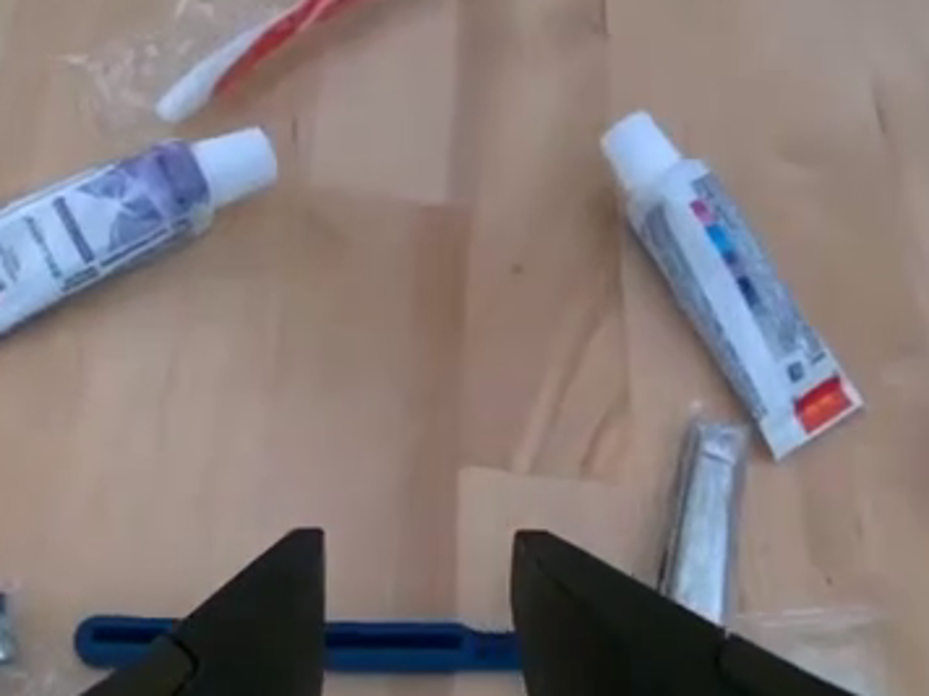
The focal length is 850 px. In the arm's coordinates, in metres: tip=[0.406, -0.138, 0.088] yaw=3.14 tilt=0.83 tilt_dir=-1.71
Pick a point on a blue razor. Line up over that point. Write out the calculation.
Blue razor: at (392, 647)
Spot straight below the gripper: (337, 693)
Error right in the picture ≈ 0.012 m
Error up in the picture ≈ 0.009 m
Picture right, in the arm's axes = (cos(yaw), sin(yaw)) = (cos(3.14), sin(3.14)) = (-1.000, 0.002)
Picture up, in the arm's axes = (-sin(yaw), cos(yaw)) = (-0.002, -1.000)
Move = error right × picture right + error up × picture up = 0.012 × (-1.000, 0.002) + 0.009 × (-0.002, -1.000) = (-0.012, -0.009) m
New position = tip + move = (0.406, -0.138) + (-0.012, -0.009) = (0.394, -0.147) m
Distance to move = √((-0.012)² + (-0.009)²) = 0.015 m
Lined up already (within 0.02 m)? 0.015 < 0.02, so yes
